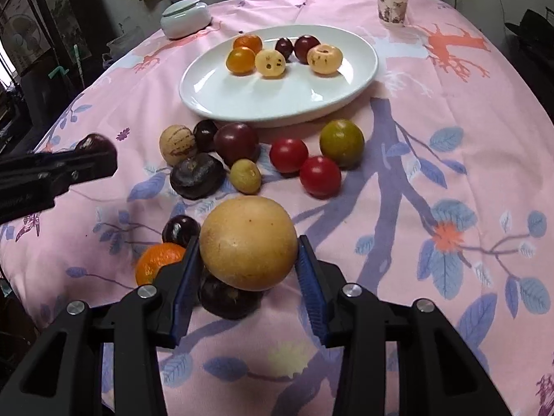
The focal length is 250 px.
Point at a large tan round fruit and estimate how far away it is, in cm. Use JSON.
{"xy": [248, 239], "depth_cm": 9.9}
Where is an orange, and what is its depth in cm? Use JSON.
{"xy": [163, 254], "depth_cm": 15.3}
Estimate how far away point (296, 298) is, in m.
0.15
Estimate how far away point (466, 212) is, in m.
0.14
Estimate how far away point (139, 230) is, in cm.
21.5
